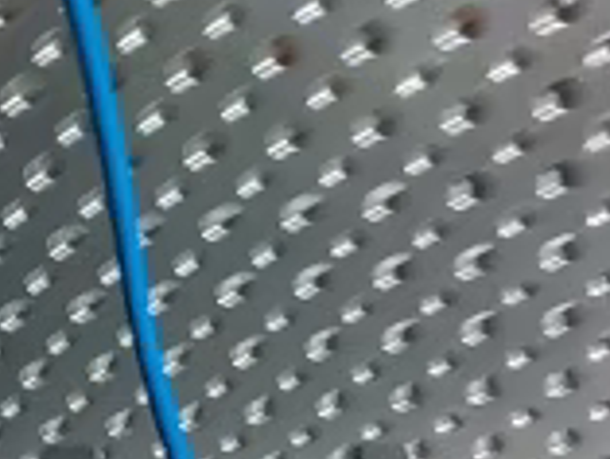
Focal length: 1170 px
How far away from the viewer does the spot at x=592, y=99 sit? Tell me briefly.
Roughly 10.7 inches.
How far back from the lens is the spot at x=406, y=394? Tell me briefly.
It's roughly 12.6 inches from the lens.
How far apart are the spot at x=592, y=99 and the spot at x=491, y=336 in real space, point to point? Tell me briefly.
2.7 inches or so.
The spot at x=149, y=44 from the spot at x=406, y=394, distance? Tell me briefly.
I get 4.7 inches.
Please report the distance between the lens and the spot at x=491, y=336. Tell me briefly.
Somewhere near 12.1 inches.
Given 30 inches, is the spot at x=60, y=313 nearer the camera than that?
Yes
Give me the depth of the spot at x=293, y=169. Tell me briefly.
Depth: 11.1 inches.
